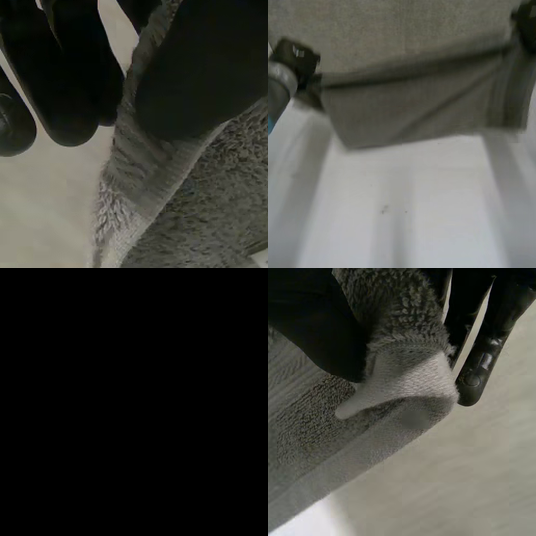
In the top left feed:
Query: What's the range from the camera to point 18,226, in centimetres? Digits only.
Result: 60.2
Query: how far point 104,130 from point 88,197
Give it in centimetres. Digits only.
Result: 10.8
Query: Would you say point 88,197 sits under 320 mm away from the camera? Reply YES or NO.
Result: NO
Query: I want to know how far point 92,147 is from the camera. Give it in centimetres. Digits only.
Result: 61.2
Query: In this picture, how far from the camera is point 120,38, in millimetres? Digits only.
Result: 594
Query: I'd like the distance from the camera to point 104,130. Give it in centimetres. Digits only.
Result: 61.5
